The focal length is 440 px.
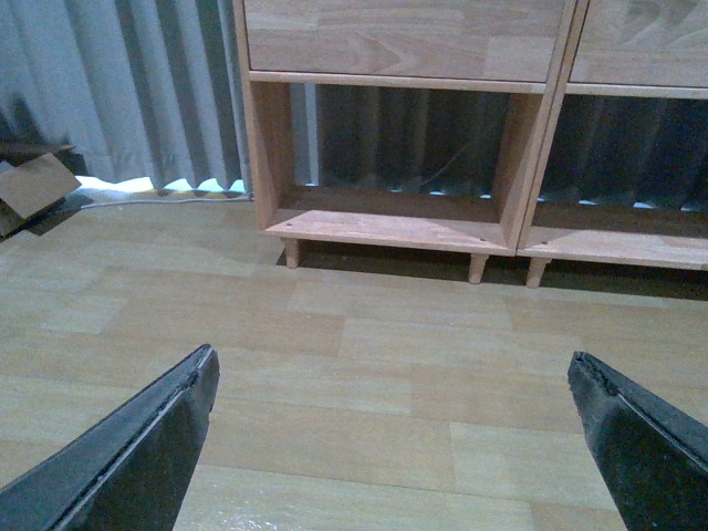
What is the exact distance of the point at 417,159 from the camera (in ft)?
3.913

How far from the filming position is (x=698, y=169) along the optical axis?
3.664 ft

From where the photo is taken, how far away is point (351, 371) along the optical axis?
0.828 m

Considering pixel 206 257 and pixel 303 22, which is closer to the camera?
pixel 303 22

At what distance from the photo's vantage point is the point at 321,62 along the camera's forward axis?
0.809m

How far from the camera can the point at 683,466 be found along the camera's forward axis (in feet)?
0.233

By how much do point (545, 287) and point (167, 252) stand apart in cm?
96.6

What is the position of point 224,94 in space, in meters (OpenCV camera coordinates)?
(-0.363, -0.497, 1.231)

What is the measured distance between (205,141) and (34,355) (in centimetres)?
73.7

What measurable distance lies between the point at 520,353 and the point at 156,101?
1160 millimetres

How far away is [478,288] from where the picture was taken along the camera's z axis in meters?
1.056

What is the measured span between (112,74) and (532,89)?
1.077 meters

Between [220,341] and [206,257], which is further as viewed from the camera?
[206,257]

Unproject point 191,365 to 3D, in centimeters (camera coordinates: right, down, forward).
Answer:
(-3.3, 1.9, 8.9)

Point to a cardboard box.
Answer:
(33, 188)

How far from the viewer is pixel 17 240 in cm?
119.4

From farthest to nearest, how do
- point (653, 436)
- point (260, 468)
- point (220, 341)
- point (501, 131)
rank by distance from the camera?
point (501, 131), point (220, 341), point (260, 468), point (653, 436)

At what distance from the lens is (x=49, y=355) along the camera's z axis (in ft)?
2.786
